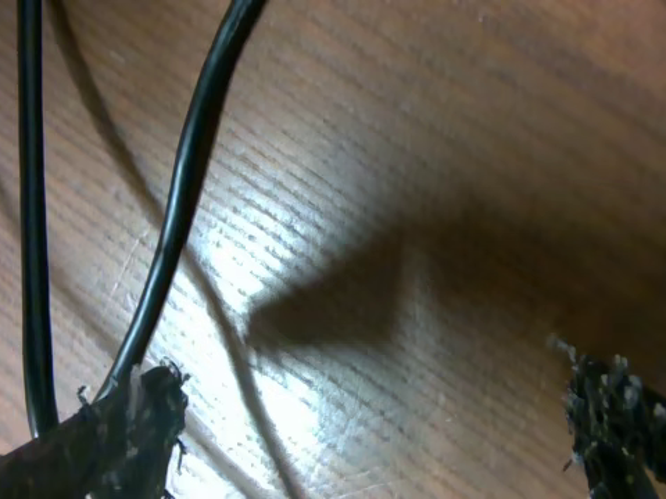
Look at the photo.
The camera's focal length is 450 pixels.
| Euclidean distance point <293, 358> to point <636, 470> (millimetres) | 74 |
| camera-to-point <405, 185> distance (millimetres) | 96 |
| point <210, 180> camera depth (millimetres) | 108 |
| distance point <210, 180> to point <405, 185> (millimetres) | 46 |
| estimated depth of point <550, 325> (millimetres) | 94 |
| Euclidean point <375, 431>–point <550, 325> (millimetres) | 49 |
